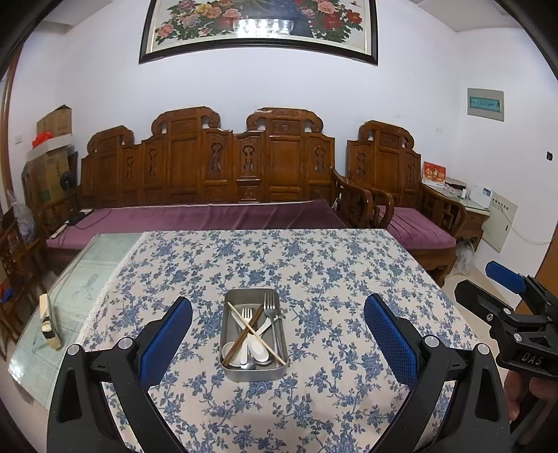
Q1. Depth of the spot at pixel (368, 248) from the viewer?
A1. 0.760 m

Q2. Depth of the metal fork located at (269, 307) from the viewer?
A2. 0.475 m

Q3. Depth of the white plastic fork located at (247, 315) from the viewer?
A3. 0.467 m

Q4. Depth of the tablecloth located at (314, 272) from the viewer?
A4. 0.632 m

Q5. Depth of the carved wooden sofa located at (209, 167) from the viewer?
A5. 1.351 m

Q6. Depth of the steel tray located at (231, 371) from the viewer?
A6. 0.305 m

